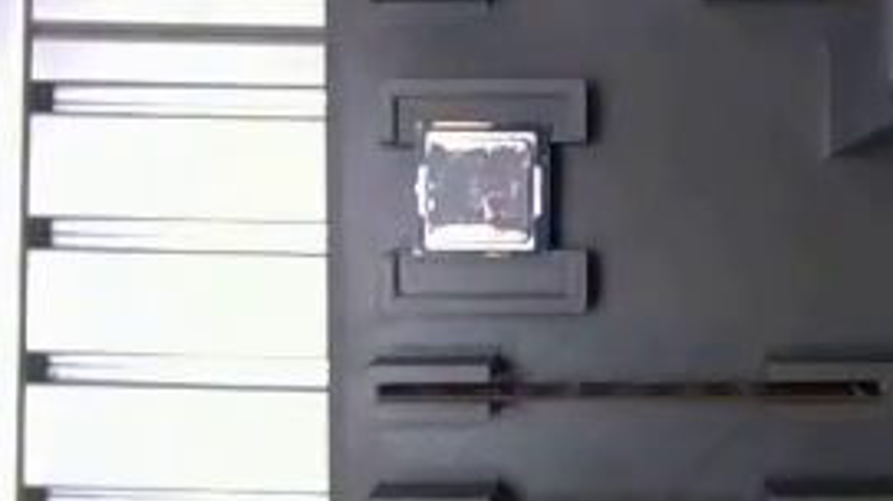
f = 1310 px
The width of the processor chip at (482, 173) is 1.4 inches.
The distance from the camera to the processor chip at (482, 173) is 14.0 inches.
